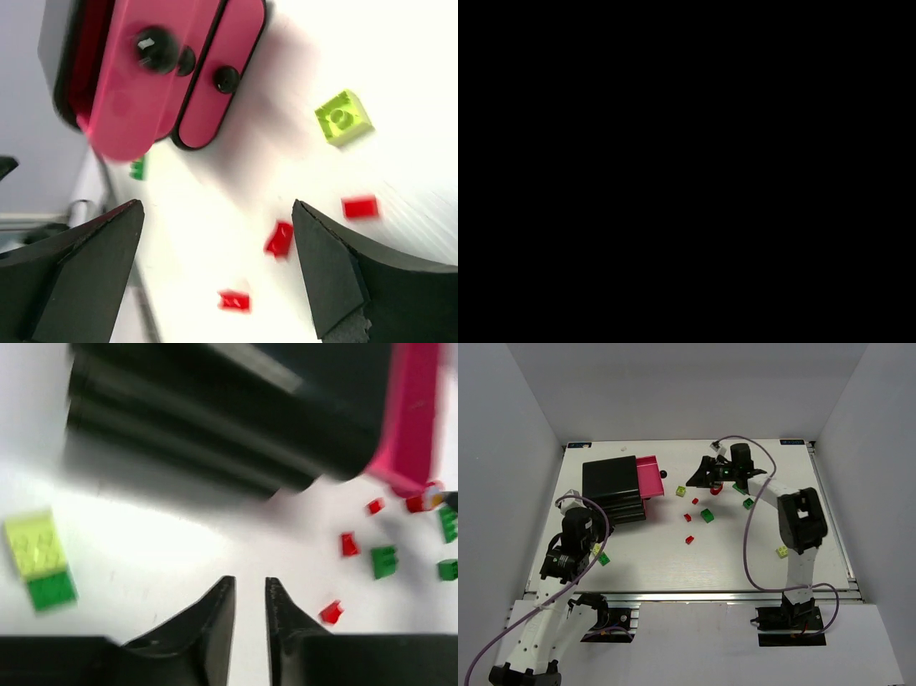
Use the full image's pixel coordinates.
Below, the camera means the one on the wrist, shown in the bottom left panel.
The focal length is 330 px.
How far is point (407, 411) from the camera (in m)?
0.30
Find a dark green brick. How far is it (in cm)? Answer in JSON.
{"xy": [52, 590], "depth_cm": 26.8}
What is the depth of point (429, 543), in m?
0.56
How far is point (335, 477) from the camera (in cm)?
23.8
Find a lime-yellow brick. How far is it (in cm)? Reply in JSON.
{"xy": [33, 544], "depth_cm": 24.6}
